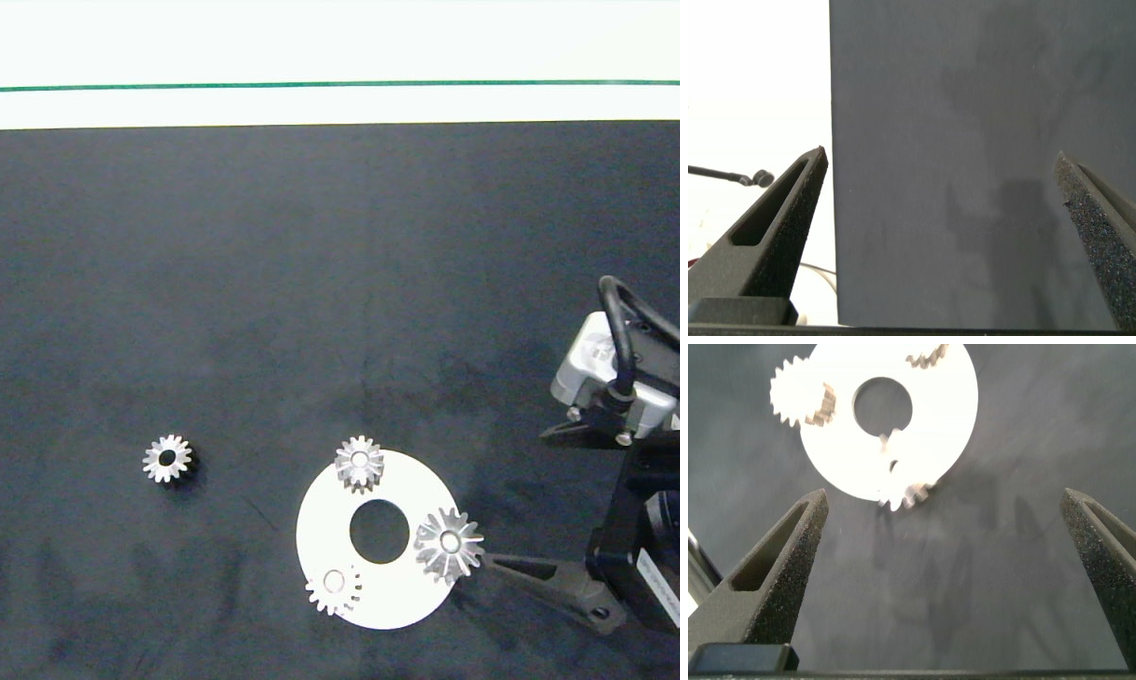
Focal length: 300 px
what is distance of point 951,309 to the camera
Reply in plain English.
Answer: The range from the camera to point 951,309 is 39.0 centimeters.
Okay, point 859,100 versus point 1029,162: which one's closer to the camera? Reply in plain English.
Answer: Depth-wise, of point 859,100 and point 1029,162, the nearer is point 1029,162.
Please determine how far apart point 1107,202 and point 910,43 are. Reply in plain English.
Answer: The segment joining point 1107,202 and point 910,43 has a length of 37.1 centimeters.
